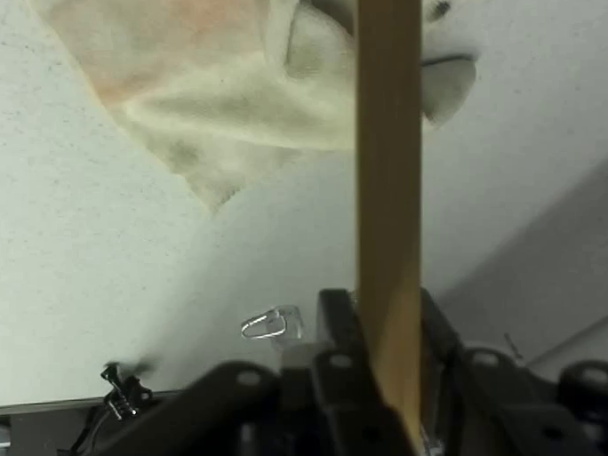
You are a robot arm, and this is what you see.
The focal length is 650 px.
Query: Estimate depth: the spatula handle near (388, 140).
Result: 13.9 cm or so.
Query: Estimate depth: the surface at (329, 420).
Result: 10.2 cm or so.
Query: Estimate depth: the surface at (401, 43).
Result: 13.7 cm or so.
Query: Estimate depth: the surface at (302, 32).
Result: 33.2 cm or so.
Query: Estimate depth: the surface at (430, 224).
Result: 62.0 cm or so.
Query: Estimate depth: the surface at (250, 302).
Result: 67.2 cm or so.
